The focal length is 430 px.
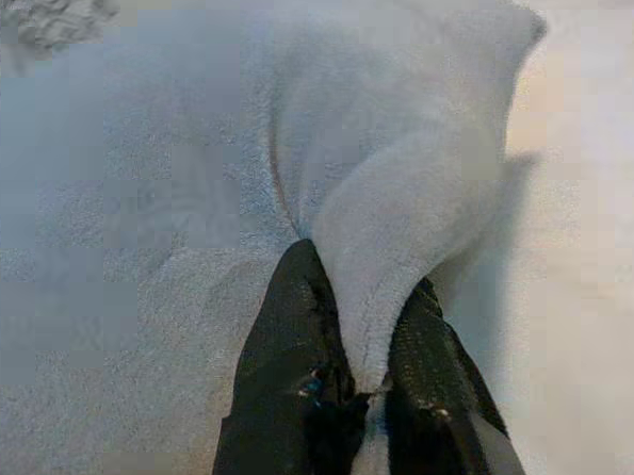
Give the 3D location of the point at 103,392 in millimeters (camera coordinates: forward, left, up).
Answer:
(85, 42, -31)

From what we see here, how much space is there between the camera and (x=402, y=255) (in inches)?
2.69

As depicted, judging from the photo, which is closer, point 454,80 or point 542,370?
point 454,80

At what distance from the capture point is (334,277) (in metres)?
0.072

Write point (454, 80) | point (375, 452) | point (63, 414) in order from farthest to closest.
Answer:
point (454, 80) → point (63, 414) → point (375, 452)

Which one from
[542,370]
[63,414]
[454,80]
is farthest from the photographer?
[542,370]

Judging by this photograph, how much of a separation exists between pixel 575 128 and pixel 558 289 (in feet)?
0.485

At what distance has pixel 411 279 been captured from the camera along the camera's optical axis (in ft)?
0.220

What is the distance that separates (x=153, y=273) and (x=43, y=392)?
0.107ft

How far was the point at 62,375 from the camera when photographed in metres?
0.087

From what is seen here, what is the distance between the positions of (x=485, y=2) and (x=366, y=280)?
0.154m

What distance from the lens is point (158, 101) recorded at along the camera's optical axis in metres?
0.118

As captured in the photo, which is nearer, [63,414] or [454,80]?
[63,414]

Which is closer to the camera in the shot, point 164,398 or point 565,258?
point 164,398

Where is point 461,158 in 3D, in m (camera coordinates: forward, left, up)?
(0.084, -0.028, 0.015)

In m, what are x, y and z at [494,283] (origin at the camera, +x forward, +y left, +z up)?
(0.247, -0.101, -0.026)

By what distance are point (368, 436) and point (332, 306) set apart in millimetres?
19

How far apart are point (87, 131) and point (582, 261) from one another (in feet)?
0.801

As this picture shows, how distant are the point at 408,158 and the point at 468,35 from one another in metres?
0.089

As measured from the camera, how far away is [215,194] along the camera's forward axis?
0.113m

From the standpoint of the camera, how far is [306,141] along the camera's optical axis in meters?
0.105

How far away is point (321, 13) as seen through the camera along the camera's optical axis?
122 mm

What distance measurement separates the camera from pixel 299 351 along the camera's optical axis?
0.063 metres
